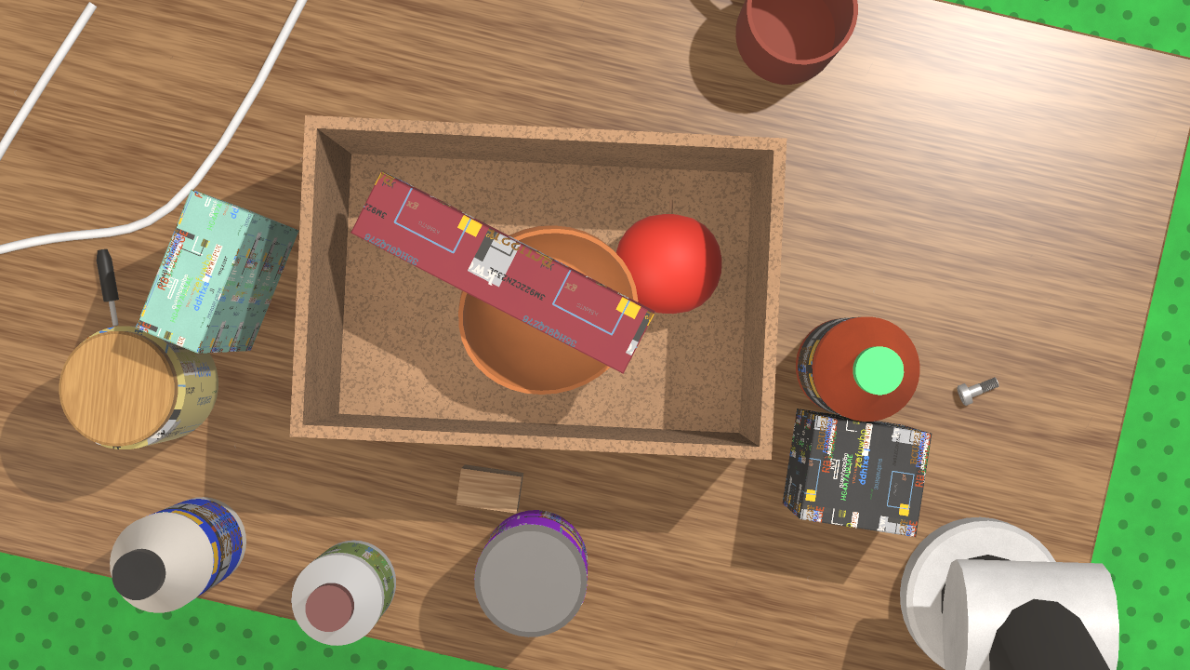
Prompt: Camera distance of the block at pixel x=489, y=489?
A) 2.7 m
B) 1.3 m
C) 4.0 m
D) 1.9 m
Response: B

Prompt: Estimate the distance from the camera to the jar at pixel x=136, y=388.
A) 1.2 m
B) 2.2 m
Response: A

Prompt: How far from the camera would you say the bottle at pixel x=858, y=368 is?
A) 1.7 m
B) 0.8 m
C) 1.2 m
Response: C

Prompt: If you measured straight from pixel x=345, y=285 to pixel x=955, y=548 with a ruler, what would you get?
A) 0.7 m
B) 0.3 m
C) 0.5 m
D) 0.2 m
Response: C

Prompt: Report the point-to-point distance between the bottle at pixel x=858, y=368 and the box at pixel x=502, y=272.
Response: 0.2 m

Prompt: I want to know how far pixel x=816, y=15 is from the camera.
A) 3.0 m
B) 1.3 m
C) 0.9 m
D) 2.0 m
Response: B

